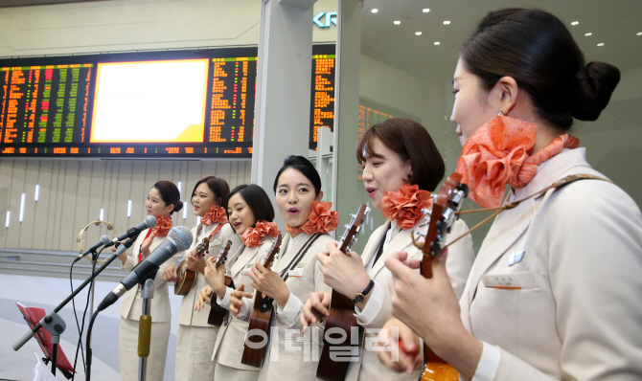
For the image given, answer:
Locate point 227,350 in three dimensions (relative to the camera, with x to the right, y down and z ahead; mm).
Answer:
(-532, 914, 2400)

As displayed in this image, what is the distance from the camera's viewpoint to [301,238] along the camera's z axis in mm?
2256

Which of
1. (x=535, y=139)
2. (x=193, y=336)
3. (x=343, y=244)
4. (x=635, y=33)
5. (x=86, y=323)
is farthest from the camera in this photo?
(x=86, y=323)

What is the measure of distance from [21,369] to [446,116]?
14.5ft

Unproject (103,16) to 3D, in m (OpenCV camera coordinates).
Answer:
(-5.14, -4.10, 9.95)

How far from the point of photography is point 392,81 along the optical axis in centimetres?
309

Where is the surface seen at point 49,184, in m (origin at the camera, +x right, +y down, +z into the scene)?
(-6.77, -0.16, 10.52)

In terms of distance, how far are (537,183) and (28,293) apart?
344 inches

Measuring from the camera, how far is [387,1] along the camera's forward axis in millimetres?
3139

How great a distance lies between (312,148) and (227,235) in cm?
362

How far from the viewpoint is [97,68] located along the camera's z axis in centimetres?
845

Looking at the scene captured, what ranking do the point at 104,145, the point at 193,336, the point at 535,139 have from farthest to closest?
the point at 104,145, the point at 193,336, the point at 535,139

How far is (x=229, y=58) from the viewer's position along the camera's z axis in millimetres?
7730

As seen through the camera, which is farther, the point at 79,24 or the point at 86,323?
the point at 79,24

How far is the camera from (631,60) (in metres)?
1.86

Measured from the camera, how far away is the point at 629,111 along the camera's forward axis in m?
1.84

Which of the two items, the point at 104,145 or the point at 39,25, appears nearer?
the point at 104,145

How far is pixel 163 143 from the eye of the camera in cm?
780

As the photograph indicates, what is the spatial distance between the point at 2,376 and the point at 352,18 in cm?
433

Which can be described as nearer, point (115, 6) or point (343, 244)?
point (343, 244)

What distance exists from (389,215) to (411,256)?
0.58 ft

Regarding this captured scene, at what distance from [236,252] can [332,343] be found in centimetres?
166

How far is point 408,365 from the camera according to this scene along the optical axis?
0.97 metres
